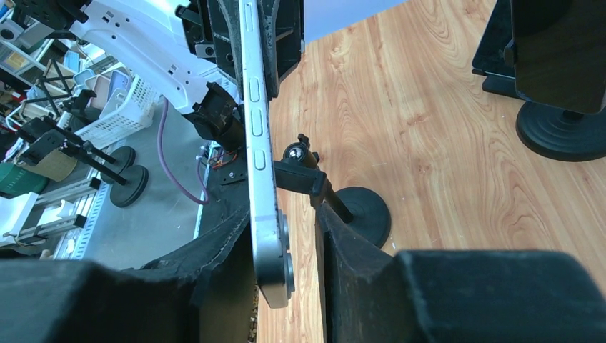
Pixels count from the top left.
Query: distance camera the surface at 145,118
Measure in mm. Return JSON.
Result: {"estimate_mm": 856}
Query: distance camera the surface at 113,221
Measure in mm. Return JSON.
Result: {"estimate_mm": 725}
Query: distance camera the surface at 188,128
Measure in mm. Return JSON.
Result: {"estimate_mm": 782}
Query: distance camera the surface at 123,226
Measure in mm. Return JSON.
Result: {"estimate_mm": 696}
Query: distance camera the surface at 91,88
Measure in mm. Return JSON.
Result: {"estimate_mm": 902}
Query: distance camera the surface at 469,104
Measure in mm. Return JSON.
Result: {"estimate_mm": 470}
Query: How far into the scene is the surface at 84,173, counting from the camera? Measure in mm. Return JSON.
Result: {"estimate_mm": 906}
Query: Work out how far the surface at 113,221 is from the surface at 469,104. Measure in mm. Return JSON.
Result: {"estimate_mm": 783}
